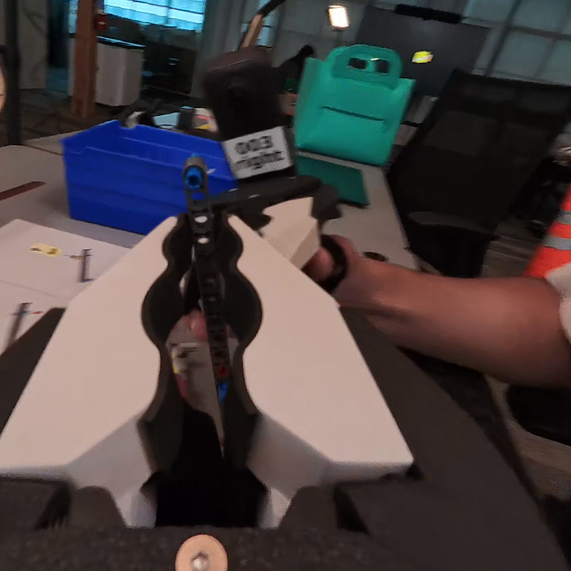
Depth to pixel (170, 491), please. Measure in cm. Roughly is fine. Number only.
24
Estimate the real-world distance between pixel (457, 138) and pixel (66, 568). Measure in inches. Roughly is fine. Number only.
59
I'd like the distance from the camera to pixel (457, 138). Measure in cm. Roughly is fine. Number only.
138
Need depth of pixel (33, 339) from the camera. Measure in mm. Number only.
79
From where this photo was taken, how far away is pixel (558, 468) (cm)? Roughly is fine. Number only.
148
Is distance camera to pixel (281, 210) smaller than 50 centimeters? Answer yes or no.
yes
